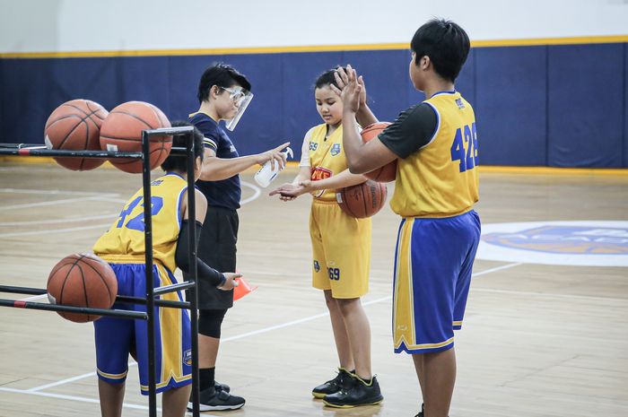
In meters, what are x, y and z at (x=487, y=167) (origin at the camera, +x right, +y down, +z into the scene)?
(3.33, -0.79, 18.84)

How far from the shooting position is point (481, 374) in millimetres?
5441

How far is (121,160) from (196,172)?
1.50 feet

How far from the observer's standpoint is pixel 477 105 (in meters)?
18.6

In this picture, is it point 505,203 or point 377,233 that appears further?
point 505,203

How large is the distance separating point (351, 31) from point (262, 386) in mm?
15043

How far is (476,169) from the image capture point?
404 centimetres

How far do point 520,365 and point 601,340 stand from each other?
2.77 ft

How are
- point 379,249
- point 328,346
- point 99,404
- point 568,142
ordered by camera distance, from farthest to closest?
point 568,142 > point 379,249 > point 328,346 > point 99,404

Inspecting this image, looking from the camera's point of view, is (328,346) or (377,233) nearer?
(328,346)

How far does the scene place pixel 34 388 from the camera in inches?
206

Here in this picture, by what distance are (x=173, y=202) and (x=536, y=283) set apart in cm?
504

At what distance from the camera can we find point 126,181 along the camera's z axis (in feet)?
59.4

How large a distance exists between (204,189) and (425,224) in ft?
5.12

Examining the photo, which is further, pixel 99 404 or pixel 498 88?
pixel 498 88

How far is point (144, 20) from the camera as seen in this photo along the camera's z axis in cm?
2152

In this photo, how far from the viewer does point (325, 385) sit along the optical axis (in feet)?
16.7

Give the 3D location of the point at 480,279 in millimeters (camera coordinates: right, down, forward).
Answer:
(1428, 608, 8438)

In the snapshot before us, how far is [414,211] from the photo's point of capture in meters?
3.86

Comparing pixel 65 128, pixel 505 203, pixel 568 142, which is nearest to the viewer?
pixel 65 128

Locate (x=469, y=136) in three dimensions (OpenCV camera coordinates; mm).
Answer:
(619, -285, 3910)

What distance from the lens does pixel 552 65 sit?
1795cm

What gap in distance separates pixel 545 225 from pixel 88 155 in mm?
8855
